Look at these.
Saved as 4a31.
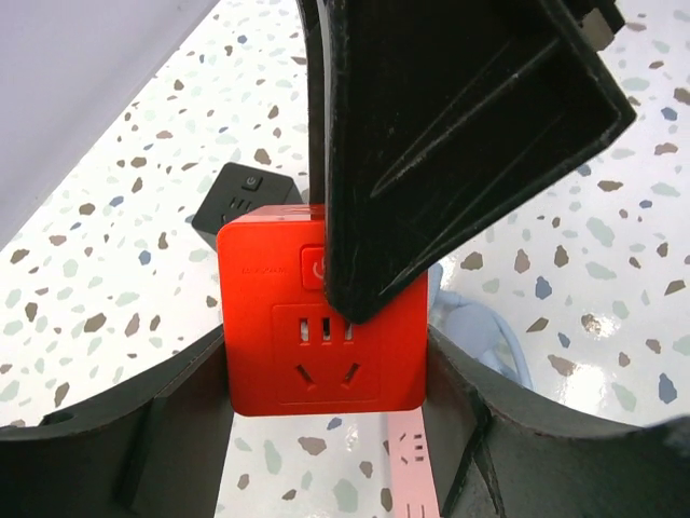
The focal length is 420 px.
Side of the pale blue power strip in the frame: right.
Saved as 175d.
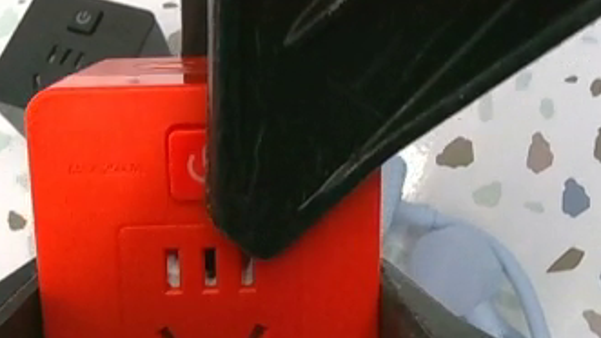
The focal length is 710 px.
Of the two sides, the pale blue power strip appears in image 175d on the right.
